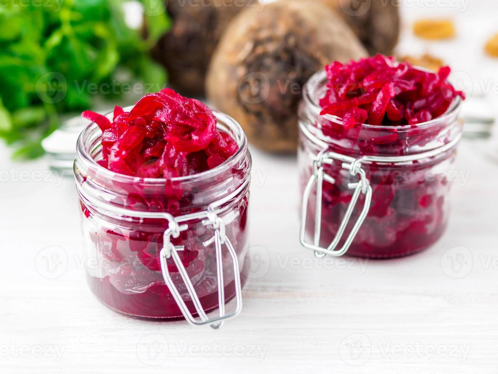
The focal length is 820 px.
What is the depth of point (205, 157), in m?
0.41
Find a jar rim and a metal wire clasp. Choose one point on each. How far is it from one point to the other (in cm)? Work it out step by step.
Jar rim: at (192, 177), depth ≈ 38.4 cm
Metal wire clasp: at (184, 275), depth ≈ 38.6 cm
Difference across the image ≈ 4.6 cm
Depth difference = 38.6 − 38.4 = 0.2 cm
Straight-line distance = √(difference across the image² + depth difference²) = √(4.6² + 0.2²) = 4.6 cm
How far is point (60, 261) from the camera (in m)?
0.47
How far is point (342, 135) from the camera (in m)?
0.44
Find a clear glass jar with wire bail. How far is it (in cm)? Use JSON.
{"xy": [165, 234], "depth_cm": 38.0}
